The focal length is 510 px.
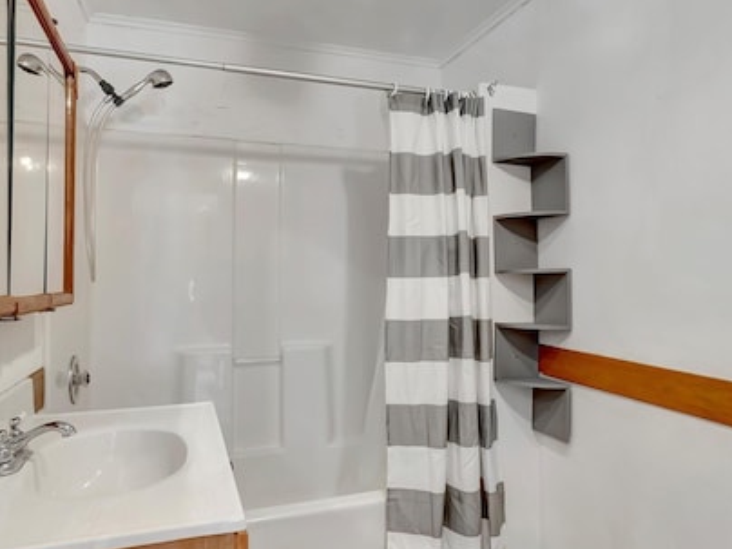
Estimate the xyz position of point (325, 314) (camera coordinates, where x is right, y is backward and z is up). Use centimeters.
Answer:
(-23, -280, -22)

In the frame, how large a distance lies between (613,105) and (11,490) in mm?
2051

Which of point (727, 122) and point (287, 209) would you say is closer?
point (727, 122)

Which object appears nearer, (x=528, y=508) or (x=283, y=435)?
(x=528, y=508)

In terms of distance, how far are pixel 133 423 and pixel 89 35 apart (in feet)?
6.37

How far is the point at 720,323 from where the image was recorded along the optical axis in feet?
4.74

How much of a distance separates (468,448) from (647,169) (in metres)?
1.17

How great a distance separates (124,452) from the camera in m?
1.38

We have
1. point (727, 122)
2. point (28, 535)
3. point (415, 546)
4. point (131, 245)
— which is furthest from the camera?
point (131, 245)

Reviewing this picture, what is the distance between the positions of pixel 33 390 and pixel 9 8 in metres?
1.05

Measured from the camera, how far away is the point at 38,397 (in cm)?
159

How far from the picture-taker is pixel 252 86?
2639 mm

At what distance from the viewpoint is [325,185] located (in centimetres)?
280

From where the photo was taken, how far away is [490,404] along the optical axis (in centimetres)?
196

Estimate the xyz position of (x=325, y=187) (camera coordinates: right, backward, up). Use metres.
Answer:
(-0.22, -2.80, 0.48)

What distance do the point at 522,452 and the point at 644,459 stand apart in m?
0.53

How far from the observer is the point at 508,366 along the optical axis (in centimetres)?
212

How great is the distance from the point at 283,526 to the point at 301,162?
1.79m

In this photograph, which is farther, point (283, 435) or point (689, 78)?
point (283, 435)

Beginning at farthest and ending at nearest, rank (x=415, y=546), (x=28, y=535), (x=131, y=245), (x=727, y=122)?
(x=131, y=245), (x=415, y=546), (x=727, y=122), (x=28, y=535)

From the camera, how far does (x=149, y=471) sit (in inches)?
53.2

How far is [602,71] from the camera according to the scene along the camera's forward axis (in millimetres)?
1855

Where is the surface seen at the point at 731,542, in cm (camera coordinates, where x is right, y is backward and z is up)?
(101, -140, -74)
